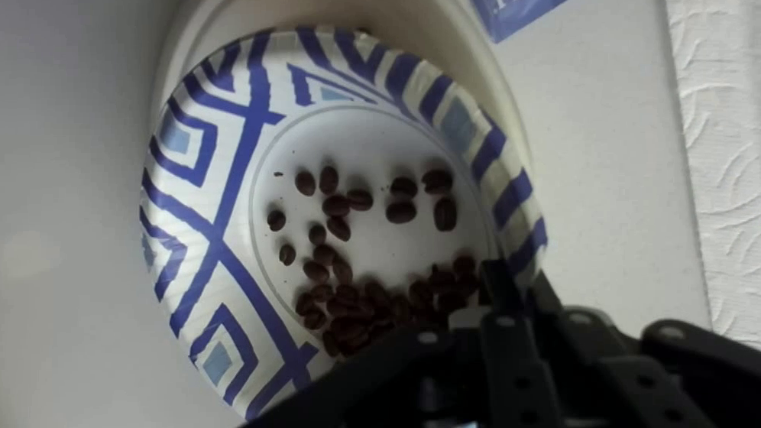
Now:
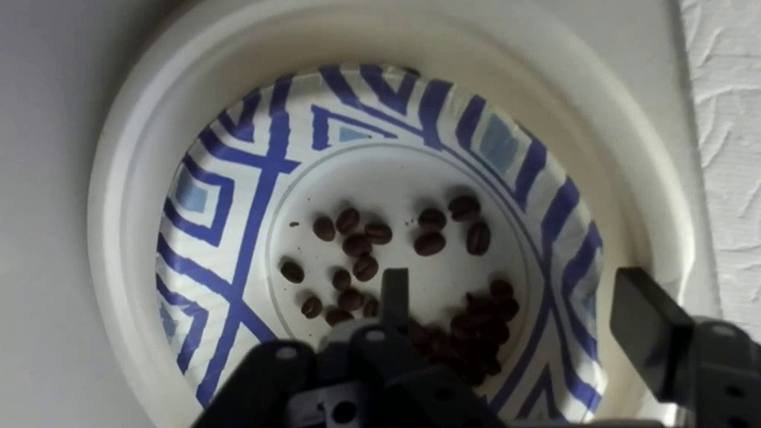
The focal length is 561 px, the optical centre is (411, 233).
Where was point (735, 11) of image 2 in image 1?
[710, 26]
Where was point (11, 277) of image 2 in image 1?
[121, 241]
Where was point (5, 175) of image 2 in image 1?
[122, 156]
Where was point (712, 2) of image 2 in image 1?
[693, 20]
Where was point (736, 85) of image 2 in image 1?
[712, 83]
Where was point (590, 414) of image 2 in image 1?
hidden
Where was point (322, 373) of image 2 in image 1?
on the gripper
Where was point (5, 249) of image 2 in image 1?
[117, 217]
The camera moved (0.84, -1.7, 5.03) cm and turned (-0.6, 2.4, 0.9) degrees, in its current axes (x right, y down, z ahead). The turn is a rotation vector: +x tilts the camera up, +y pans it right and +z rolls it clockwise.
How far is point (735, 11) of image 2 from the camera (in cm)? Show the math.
In image 1: (710, 26)
Lens distortion: small
With the camera's turn undone = (710, 26) rotated by (0.6, -2.4, -0.9) degrees = (678, 19)
Disparity in x = 678 − 735 = -57 px
Pixels from centre = 678 − 411 = 267 px
Depth = (focal length × move right − pixels from centre × move ahead) ÷ disparity = (561 × 0.84 − 267 × 5.03) ÷ (-57) = (471.24 − 1343.01) ÷ (-57) = -871.77 ÷ (-57) = 15.3 cm
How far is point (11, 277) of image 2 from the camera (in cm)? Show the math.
In image 1: (121, 241)
Lens distortion: small
With the camera's turn undone = (121, 241) rotated by (0.6, -2.4, -0.9) degrees = (91, 240)
Disparity in x = 91 − 11 = 80 px
Pixels from centre = 91 − 411 = -320 px
Depth = (focal length × move right − pixels from centre × move ahead) ÷ disparity = (561 × 0.84 − (-320) × 5.03) ÷ 80 = (471.24 − (-1609.6)) ÷ 80 = 2080.84 ÷ 80 = 26.0 cm
